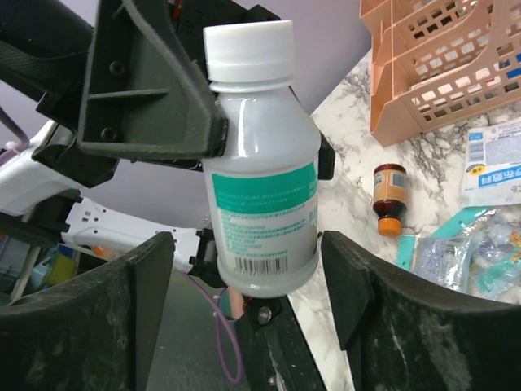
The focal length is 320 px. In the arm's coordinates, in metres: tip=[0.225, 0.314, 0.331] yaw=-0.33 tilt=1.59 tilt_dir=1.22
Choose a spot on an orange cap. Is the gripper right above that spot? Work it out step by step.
Orange cap: at (389, 227)
Where the gripper would land: (468, 360)
Offset right in the image ≈ -0.020 m
Offset up in the image ≈ 0.158 m
Image right, in the arm's axes = (cos(yaw), sin(yaw)) = (cos(-0.33), sin(-0.33)) = (0.946, -0.324)
Image up, in the arm's axes = (-sin(yaw), cos(yaw)) = (0.324, 0.946)
Move = offset right * image right + offset up * image up = -0.020 * (0.946, -0.324) + 0.158 * (0.324, 0.946) = (0.032, 0.156) m
New position = tip + move = (0.225, 0.314) + (0.032, 0.156) = (0.257, 0.470) m
Length of the move = sqrt(0.032^2 + 0.156^2) = 0.159 m
Lined up (within 0.02 m)? 0.159 >= 0.02, so no
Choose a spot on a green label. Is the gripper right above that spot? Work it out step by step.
Green label: at (275, 193)
Where the gripper would land: (468, 360)
Offset right in the image ≈ 0.039 m, after correcting for the viewing angle (in raw pixels, the point is left of the landing spot)
Offset up in the image ≈ -0.016 m, after correcting for the viewing angle (in raw pixels, the point is above the landing spot)
Image right, in the arm's axes = (cos(yaw), sin(yaw)) = (cos(-0.33), sin(-0.33)) = (0.946, -0.324)
Image up, in the arm's axes = (-sin(yaw), cos(yaw)) = (0.324, 0.946)
Move = offset right * image right + offset up * image up = 0.039 * (0.946, -0.324) + (-0.016) * (0.324, 0.946) = (0.032, -0.028) m
New position = tip + move = (0.225, 0.314) + (0.032, -0.028) = (0.257, 0.286) m
Length of the move = sqrt(0.032^2 + (-0.028)^2) = 0.043 m
Lined up (within 0.02 m)? 0.043 >= 0.02, so no
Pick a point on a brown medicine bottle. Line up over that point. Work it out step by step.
Brown medicine bottle: at (389, 195)
Where the gripper would land: (468, 360)
Offset right in the image ≈ -0.004 m
Offset up in the image ≈ 0.197 m
Image right, in the arm's axes = (cos(yaw), sin(yaw)) = (cos(-0.33), sin(-0.33)) = (0.946, -0.324)
Image up, in the arm's axes = (-sin(yaw), cos(yaw)) = (0.324, 0.946)
Move = offset right * image right + offset up * image up = -0.004 * (0.946, -0.324) + 0.197 * (0.324, 0.946) = (0.060, 0.188) m
New position = tip + move = (0.225, 0.314) + (0.060, 0.188) = (0.285, 0.502) m
Length of the move = sqrt(0.060^2 + 0.188^2) = 0.197 m
Lined up to begin with (within 0.02 m)? 0.197 >= 0.02, so no
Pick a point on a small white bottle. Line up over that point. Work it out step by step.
Small white bottle: at (263, 183)
Where the gripper would land: (468, 360)
Offset right in the image ≈ 0.039 m, after correcting for the viewing angle (in raw pixels, the point is left of the landing spot)
Offset up in the image ≈ -0.015 m, after correcting for the viewing angle (in raw pixels, the point is above the landing spot)
Image right, in the arm's axes = (cos(yaw), sin(yaw)) = (cos(-0.33), sin(-0.33)) = (0.946, -0.324)
Image up, in the arm's axes = (-sin(yaw), cos(yaw)) = (0.324, 0.946)
Move = offset right * image right + offset up * image up = 0.039 * (0.946, -0.324) + (-0.015) * (0.324, 0.946) = (0.032, -0.027) m
New position = tip + move = (0.225, 0.314) + (0.032, -0.027) = (0.257, 0.287) m
Length of the move = sqrt(0.032^2 + (-0.027)^2) = 0.042 m
Lined up to begin with (within 0.02 m)? 0.042 >= 0.02, so no
